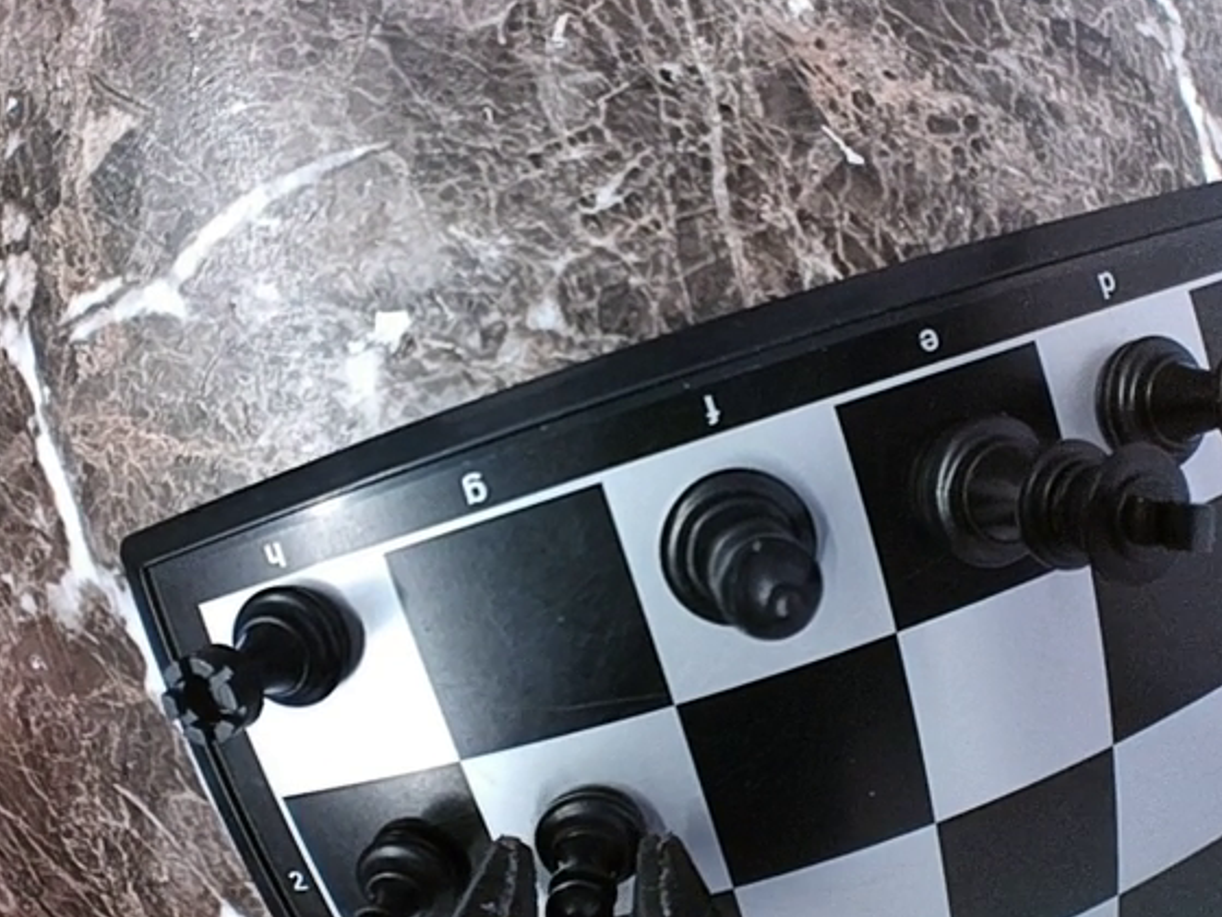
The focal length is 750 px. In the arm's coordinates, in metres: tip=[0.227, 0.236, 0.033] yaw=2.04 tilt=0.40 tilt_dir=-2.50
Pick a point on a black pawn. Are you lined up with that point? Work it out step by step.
Black pawn: pixel (583, 848)
Spot straight below the gripper: (596, 796)
Error right in the image: about 0.000 m
Error up in the image: about 0.008 m (as if seen from straight overhead; perspective puts the point's pixel below the landing spot)
Image right, in the arm's axes = (cos(yaw), sin(yaw)) = (cos(2.04), sin(2.04)) = (-0.452, 0.892)
Image up, in the arm's axes = (-sin(yaw), cos(yaw)) = (-0.892, -0.452)
Move = error right * image right + error up * image up = 0.000 * (-0.452, 0.892) + 0.008 * (-0.892, -0.452) = (-0.007, -0.004) m
Target = tip + move = (0.227, 0.236) + (-0.007, -0.004) = (0.220, 0.232) m
Distance to move = sqrt((-0.007)^2 + (-0.004)^2) = 0.008 m
Lined up (within 0.02 m)? 0.008 < 0.02, so yes
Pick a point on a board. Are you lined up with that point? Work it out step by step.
Board: pixel (540, 621)
Spot straight below the gripper: (596, 796)
Error right in the image: about -0.006 m
Error up in the image: about 0.034 m
Image right, in the arm's axes = (cos(yaw), sin(yaw)) = (cos(2.04), sin(2.04)) = (-0.452, 0.892)
Image up, in the arm's axes = (-sin(yaw), cos(yaw)) = (-0.892, -0.452)
Move = error right * image right + error up * image up = -0.006 * (-0.452, 0.892) + 0.034 * (-0.892, -0.452) = (-0.028, -0.021) m
Target = tip + move = (0.227, 0.236) + (-0.028, -0.021) = (0.199, 0.215) m
Distance to move = sqrt((-0.028)^2 + (-0.021)^2) = 0.035 m
Lined up (within 0.02 m)? 0.035 >= 0.02, so no
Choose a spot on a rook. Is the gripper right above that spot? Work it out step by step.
Rook: pixel (286, 647)
Spot straight below the gripper: (596, 796)
Error right in the image: about -0.038 m
Error up in the image: about 0.032 m
Image right, in the arm's axes = (cos(yaw), sin(yaw)) = (cos(2.04), sin(2.04)) = (-0.452, 0.892)
Image up, in the arm's axes = (-sin(yaw), cos(yaw)) = (-0.892, -0.452)
Move = error right * image right + error up * image up = -0.038 * (-0.452, 0.892) + 0.032 * (-0.892, -0.452) = (-0.011, -0.048) m
Target = tip + move = (0.227, 0.236) + (-0.011, -0.048) = (0.216, 0.188) m
Distance to move = sqrt((-0.011)^2 + (-0.048)^2) = 0.049 m
Lined up (within 0.02 m)? 0.049 >= 0.02, so no
